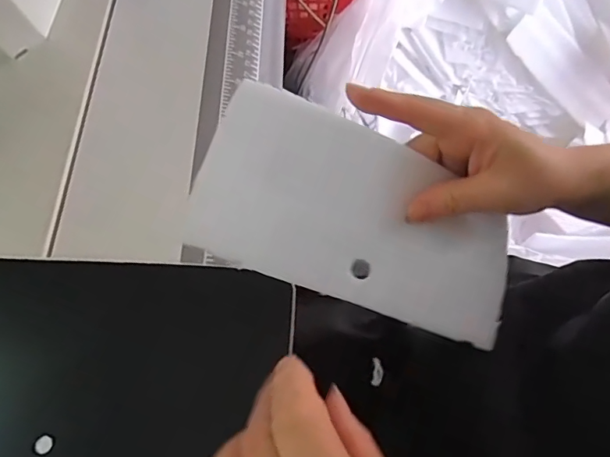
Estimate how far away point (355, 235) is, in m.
0.27
